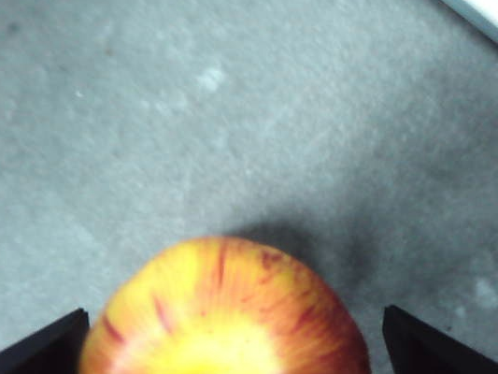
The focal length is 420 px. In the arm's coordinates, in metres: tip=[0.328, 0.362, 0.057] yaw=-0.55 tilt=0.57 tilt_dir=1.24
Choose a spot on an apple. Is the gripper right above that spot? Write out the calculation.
Apple: at (225, 346)
Spot straight below the gripper: (239, 320)
Offset right in the picture ≈ 0.001 m
Offset up in the picture ≈ -0.004 m
Picture right, in the arm's axes = (cos(yaw), sin(yaw)) = (cos(-0.55), sin(-0.55)) = (0.853, -0.523)
Picture up, in the arm's axes = (-sin(yaw), cos(yaw)) = (0.523, 0.853)
Move = offset right × picture right + offset up × picture up = 0.001 × (0.853, -0.523) + (-0.004) × (0.523, 0.853) = (-0.001, -0.004) m
Target = tip + move = (0.328, 0.362) + (-0.001, -0.004) = (0.327, 0.358) m
Distance to move = √((-0.001)² + (-0.004)²) = 0.004 m
Lined up (within 0.02 m)? 0.004 < 0.02, so yes
